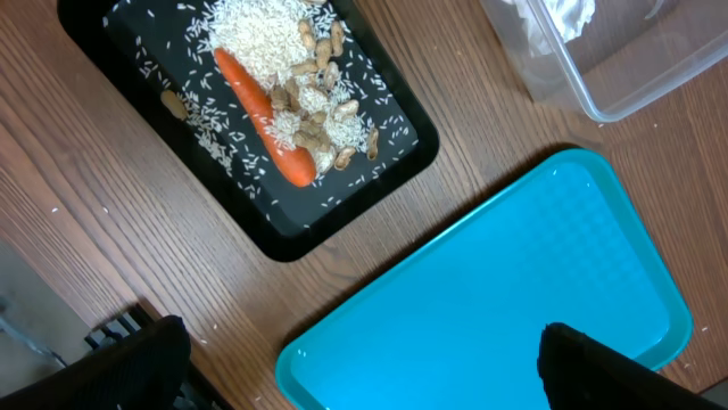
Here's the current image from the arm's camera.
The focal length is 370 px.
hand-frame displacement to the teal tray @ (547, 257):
197 mm to the right / 153 mm down / 262 mm forward
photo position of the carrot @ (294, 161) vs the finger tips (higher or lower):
Higher
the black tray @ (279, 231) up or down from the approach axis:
Down
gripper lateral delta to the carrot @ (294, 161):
62 mm to the left
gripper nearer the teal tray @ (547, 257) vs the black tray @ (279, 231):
The black tray
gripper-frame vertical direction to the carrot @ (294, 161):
Down
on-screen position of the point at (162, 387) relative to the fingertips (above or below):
Below
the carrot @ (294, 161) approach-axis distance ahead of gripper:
236 mm
